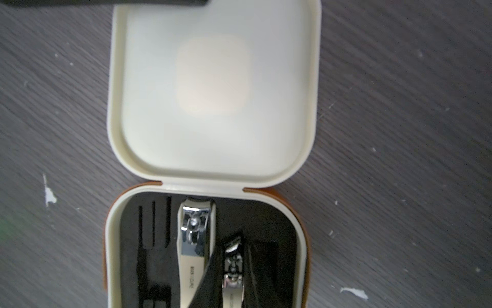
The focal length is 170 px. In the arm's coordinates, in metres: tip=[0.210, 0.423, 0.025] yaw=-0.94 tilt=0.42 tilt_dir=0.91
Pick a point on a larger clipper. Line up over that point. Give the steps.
Larger clipper: at (192, 240)
Spot straight below the gripper: (241, 253)
Gap right in the image ≈ -0.025 m
Gap up in the image ≈ 0.008 m
Image right, in the arm's axes = (cos(yaw), sin(yaw)) = (cos(-0.94), sin(-0.94)) = (0.590, -0.808)
Image up, in the arm's axes = (-sin(yaw), cos(yaw)) = (0.808, 0.590)
Move = gap right · image right + gap up · image up = -0.025 · (0.590, -0.808) + 0.008 · (0.808, 0.590) = (-0.008, 0.025) m
Target = tip + move = (0.210, 0.423) + (-0.008, 0.025) = (0.202, 0.448) m
Distance to move = √((-0.008)² + 0.025²) = 0.026 m
Lined up before moving (within 0.02 m)? 0.026 ≥ 0.02, so no
